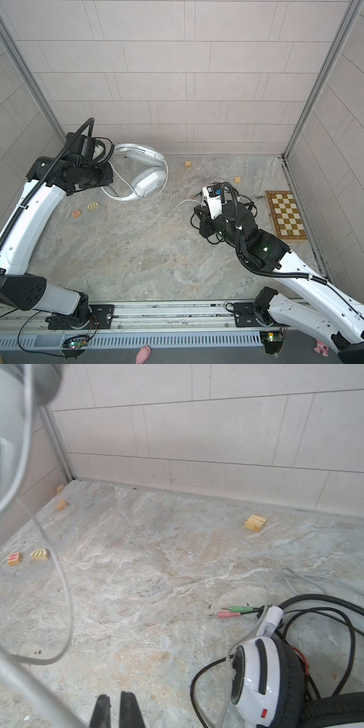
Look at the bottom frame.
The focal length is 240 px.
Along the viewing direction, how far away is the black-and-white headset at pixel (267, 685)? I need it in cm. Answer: The depth is 26.7 cm.
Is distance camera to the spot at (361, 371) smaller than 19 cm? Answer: No.
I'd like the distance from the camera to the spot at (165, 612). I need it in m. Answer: Around 0.432 m.
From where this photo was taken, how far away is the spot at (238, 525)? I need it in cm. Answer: The camera is 57.7 cm from the spot at (238, 525).
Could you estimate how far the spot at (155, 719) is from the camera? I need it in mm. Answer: Estimated at 317 mm.
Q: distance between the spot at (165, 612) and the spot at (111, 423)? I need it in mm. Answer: It comes to 516 mm.
